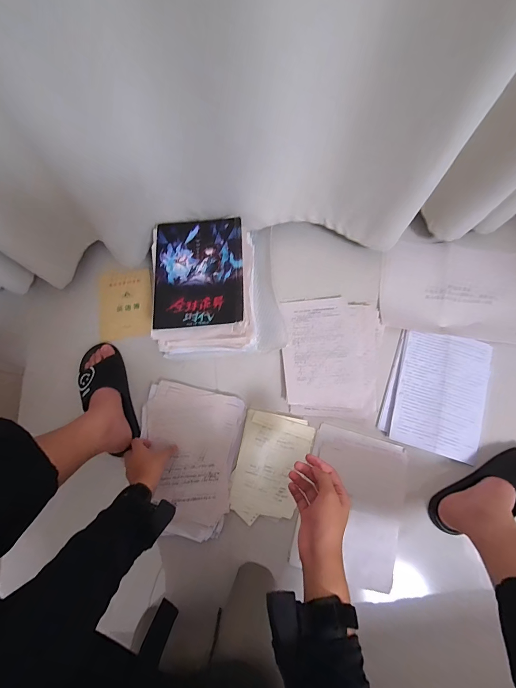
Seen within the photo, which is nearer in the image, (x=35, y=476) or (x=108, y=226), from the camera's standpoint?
(x=35, y=476)

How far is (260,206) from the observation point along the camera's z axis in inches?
29.24

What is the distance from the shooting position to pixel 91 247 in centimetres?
77.7

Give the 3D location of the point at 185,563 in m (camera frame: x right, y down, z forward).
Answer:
(-0.147, 0.447, 0.622)

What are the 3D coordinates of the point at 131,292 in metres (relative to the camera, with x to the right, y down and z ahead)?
(-0.340, -0.140, 0.821)

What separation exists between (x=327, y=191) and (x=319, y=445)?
1.911 feet

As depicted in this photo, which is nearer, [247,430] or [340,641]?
[340,641]

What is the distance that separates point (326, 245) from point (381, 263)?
0.15m

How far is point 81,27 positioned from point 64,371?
0.63 meters

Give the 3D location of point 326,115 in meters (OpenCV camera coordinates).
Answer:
(0.131, -0.438, 0.586)

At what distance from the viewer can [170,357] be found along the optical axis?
750 mm

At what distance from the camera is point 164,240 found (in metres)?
0.69

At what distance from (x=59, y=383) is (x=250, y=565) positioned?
0.59 metres

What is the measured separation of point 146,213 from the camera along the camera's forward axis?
70.3 centimetres

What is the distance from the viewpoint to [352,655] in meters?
0.33

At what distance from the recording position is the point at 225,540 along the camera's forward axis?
2.139 feet

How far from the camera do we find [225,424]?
700mm

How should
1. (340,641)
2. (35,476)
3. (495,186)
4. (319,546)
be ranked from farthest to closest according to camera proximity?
(495,186) > (35,476) > (319,546) > (340,641)

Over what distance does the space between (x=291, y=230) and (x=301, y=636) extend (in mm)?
777

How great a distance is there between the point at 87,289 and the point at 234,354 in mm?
417

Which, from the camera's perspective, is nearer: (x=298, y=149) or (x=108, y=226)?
(x=298, y=149)

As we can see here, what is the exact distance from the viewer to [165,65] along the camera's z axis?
51.3 centimetres

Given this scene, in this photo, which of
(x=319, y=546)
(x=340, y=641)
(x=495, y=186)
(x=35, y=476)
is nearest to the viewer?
(x=340, y=641)
